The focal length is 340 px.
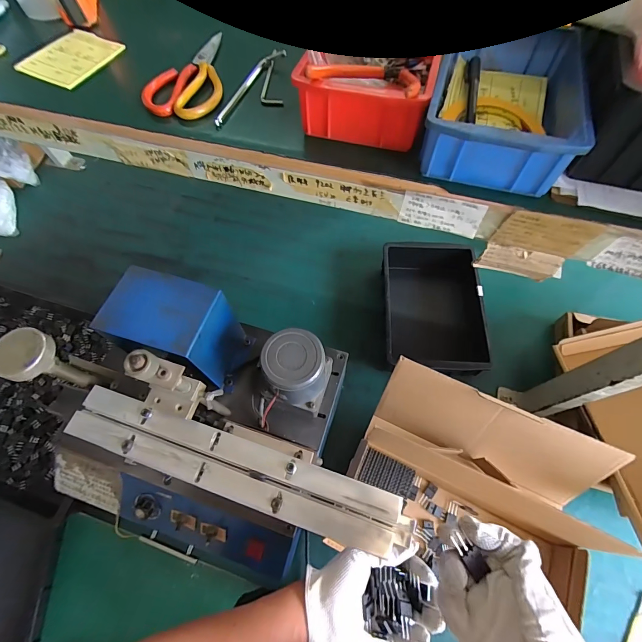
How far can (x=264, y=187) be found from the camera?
41.0cm

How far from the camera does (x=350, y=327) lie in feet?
2.458

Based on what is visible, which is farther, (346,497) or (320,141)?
(320,141)

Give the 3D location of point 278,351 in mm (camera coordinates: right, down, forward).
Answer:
(-50, 36, 399)

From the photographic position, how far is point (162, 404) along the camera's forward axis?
352mm

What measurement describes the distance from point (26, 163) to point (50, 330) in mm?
628

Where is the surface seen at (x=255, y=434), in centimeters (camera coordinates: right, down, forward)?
(-8.0, 13.8, 40.8)

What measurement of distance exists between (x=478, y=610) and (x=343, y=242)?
76.4 centimetres

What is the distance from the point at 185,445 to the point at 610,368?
0.560m

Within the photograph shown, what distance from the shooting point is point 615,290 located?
81.0 centimetres

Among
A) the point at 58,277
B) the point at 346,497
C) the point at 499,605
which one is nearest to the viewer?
the point at 499,605

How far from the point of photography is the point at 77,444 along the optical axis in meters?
0.474

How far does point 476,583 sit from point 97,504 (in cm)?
51.2

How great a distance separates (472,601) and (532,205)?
34.3cm

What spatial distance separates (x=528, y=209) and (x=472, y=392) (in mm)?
274

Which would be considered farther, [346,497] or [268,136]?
[268,136]

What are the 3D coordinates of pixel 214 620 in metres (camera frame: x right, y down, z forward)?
(-0.104, 0.292, 0.328)

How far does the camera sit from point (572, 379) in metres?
0.536

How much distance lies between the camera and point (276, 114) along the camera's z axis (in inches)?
15.58

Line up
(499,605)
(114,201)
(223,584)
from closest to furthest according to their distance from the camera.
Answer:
1. (499,605)
2. (114,201)
3. (223,584)

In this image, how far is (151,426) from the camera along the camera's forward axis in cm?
36.6

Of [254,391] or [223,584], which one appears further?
[223,584]

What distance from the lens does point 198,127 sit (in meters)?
0.390
